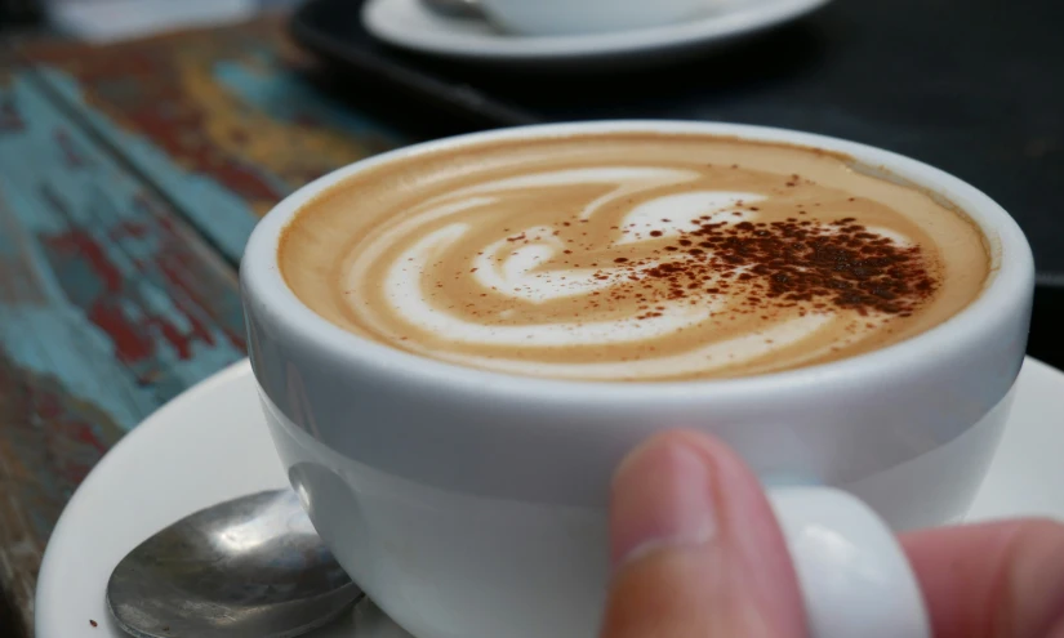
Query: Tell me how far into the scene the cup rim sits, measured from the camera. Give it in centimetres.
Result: ~19.5 cm
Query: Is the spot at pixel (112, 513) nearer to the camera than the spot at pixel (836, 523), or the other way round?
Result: the spot at pixel (836, 523)
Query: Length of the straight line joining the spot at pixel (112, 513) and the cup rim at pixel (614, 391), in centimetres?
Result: ~9.7 cm
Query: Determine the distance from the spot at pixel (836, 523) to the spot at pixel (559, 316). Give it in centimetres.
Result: ~5.6 cm
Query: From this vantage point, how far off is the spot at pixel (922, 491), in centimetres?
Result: ~21.1 cm
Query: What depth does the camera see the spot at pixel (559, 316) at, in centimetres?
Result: ~22.6 cm
